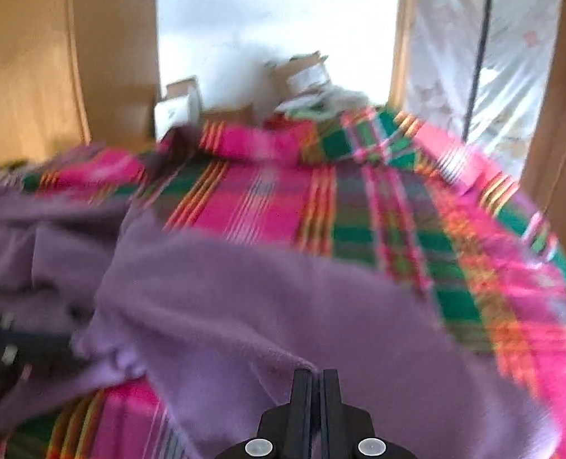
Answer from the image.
The spot at pixel [549, 115] is it farther from camera than the spot at pixel [163, 421]?
A. No
B. Yes
Answer:
B.
Work out how far the spot at pixel [279, 139] is from the camera's viewpoint.
A. 24.6 centimetres
B. 71.4 centimetres
C. 41.9 centimetres
D. 121.6 centimetres
Answer:
C.
How far from the camera would you say the spot at pixel [133, 242] is?
A. 13.3 centimetres
B. 9.0 centimetres
C. 29.3 centimetres
D. 19.7 centimetres
Answer:
D.
For this image, determine the depth of the spot at pixel [477, 154].
A. 72.5 centimetres
B. 36.0 centimetres
C. 146.3 centimetres
D. 294.9 centimetres
Answer:
B.
What's the distance to the spot at pixel [144, 344] from the camera position?
A. 10.2 centimetres
B. 16.1 centimetres
Answer:
B.
Depth reading at the spot at pixel [504, 201]?
A. 16.5 centimetres
B. 8.2 centimetres
C. 33.0 centimetres
D. 4.1 centimetres
Answer:
C.
